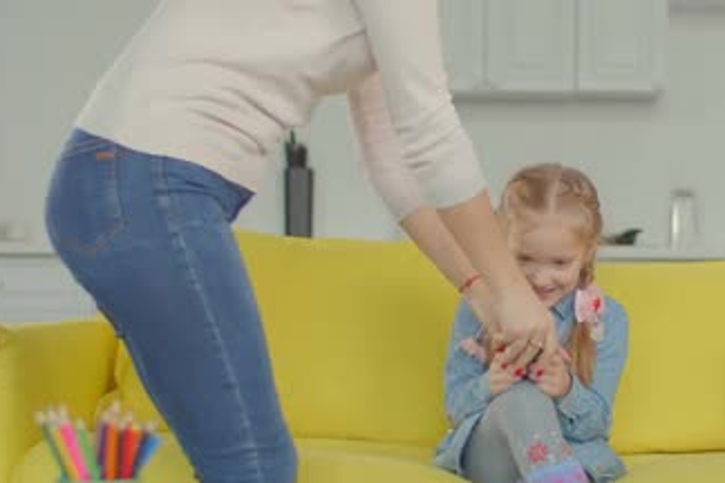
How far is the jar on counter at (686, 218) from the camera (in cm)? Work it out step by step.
Opposite edges: (684, 187), (684, 248)
True size ~ 20.6 cm
Apparent size = 248 - 187 = 61 px
Focal length ~ 1520 px
Depth = focal length * true size / apparent size = 1520 * 20.6 / 61 = 513.3 cm
